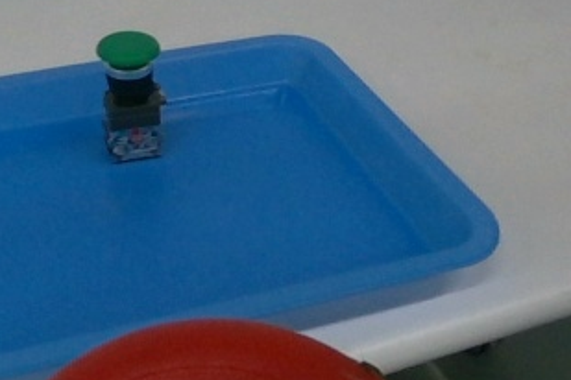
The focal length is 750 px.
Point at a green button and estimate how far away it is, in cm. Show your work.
Position in the image: (130, 48)
Edge pixels: (97, 51), (159, 51)
Size in pixels = 159 - 97 = 62 px
Physical size ≈ 3.7 cm
Distance from the camera = focal length × physical size / size in pixels = 750 × 3.7 / 62 = 44.8 cm
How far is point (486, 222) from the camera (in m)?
0.386
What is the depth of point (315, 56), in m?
0.526
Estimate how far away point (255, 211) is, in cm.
43.9
